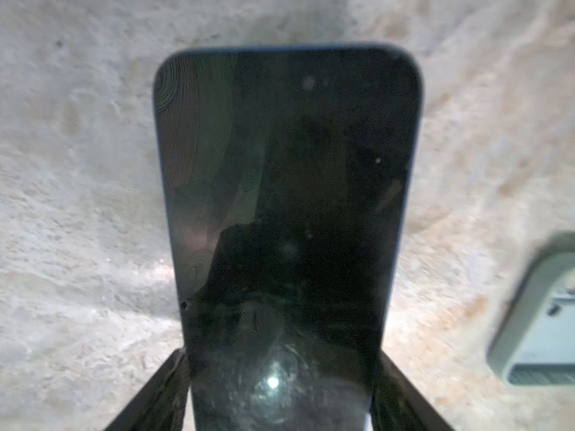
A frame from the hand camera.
Which is nearer to us in this shot, pixel (x=308, y=413) or pixel (x=431, y=378)?
That would be pixel (x=308, y=413).
Please estimate how far pixel (x=461, y=313) lies from pixel (x=451, y=184).
I get 6.7 cm.
Please give distance of pixel (x=36, y=319) from pixel (x=431, y=378).
Looks like 19.7 cm.
